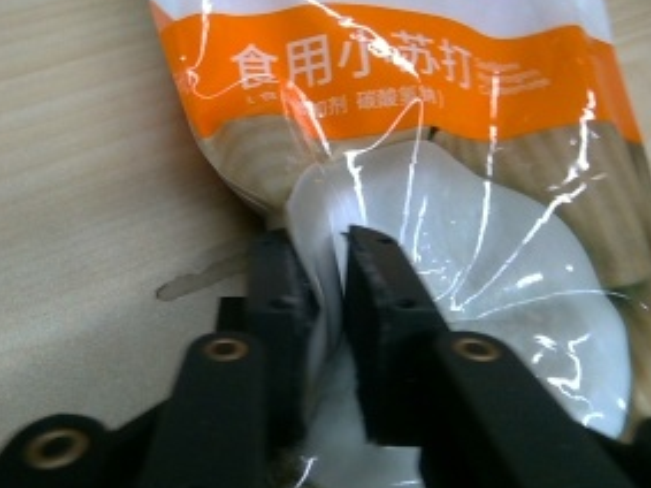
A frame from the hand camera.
Input: In this image, which is closer: the spot at pixel (x=244, y=79) or the spot at pixel (x=456, y=28)?
Output: It looks like the spot at pixel (x=244, y=79) is nearer.
Input: In this image, which is closer: the spot at pixel (x=412, y=199) or the spot at pixel (x=284, y=337)?
Output: It looks like the spot at pixel (x=284, y=337) is nearer.
Input: In this image, which is closer: the spot at pixel (x=419, y=316) or the spot at pixel (x=24, y=360)?
Output: It looks like the spot at pixel (x=419, y=316) is nearer.
Input: Need depth of the spot at pixel (x=626, y=155) from the camera.
Output: Maybe 13.7 cm.
Input: Please determine how far apart the spot at pixel (x=244, y=79) and the spot at pixel (x=284, y=337) are.
Output: It's about 6.7 cm.
Input: Next, the distance between the spot at pixel (x=626, y=155) and the spot at pixel (x=412, y=199).
Output: My estimate is 6.5 cm.
